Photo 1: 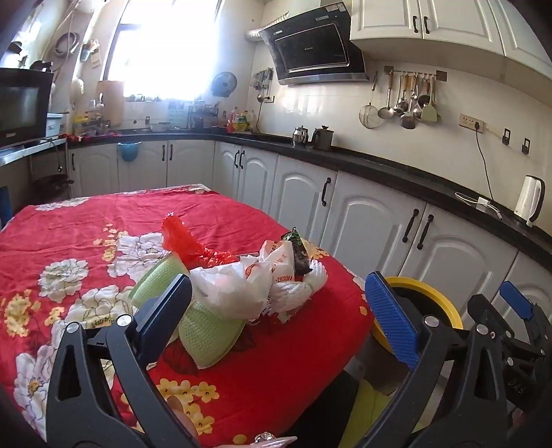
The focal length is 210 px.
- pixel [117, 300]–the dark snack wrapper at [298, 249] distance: 28 centimeters
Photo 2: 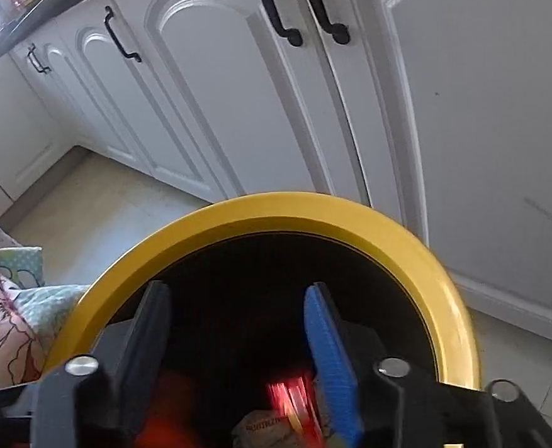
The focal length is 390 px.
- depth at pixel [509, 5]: 22 centimeters
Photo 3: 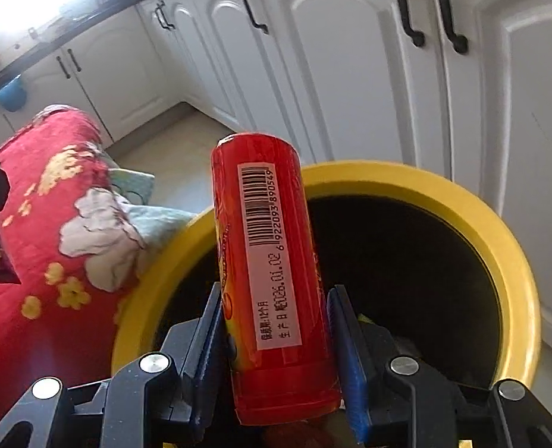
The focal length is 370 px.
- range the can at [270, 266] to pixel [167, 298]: 19 centimeters
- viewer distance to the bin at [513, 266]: 18 centimeters
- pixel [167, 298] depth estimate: 27 centimeters
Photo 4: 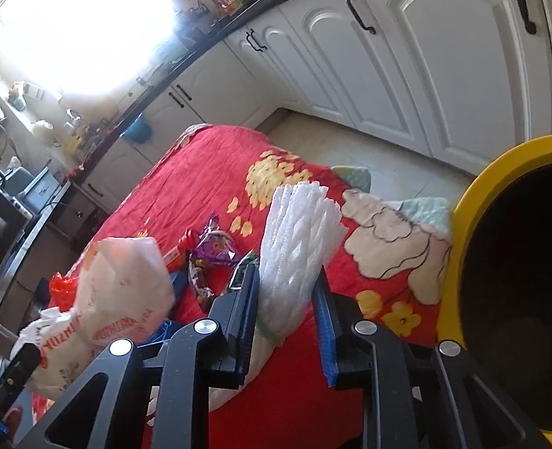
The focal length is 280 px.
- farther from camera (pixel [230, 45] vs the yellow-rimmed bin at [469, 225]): pixel [230, 45]
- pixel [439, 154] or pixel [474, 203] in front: pixel [474, 203]
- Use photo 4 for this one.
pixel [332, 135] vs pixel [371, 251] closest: pixel [371, 251]
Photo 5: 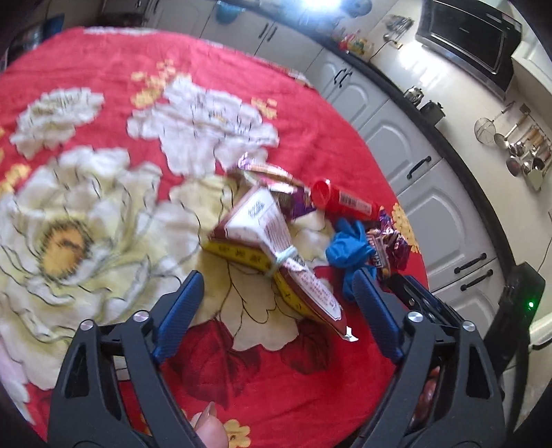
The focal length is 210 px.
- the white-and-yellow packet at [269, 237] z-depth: 13 centimeters
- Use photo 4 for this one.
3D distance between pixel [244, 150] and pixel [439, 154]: 64 centimeters
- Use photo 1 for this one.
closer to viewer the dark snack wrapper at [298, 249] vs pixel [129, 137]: the dark snack wrapper at [298, 249]
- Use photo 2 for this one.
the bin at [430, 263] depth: 19 centimeters
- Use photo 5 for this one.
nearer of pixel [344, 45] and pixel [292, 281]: pixel [292, 281]
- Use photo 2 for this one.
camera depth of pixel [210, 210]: 28 centimeters
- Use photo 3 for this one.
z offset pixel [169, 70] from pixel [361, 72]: 114 centimeters
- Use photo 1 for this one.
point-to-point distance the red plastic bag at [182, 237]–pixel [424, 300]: 59 centimeters
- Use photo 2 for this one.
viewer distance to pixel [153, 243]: 28 centimeters
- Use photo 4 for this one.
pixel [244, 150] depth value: 35 centimeters
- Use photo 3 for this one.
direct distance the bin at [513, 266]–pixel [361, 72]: 43 centimeters
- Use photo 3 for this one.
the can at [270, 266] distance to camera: 10 centimeters
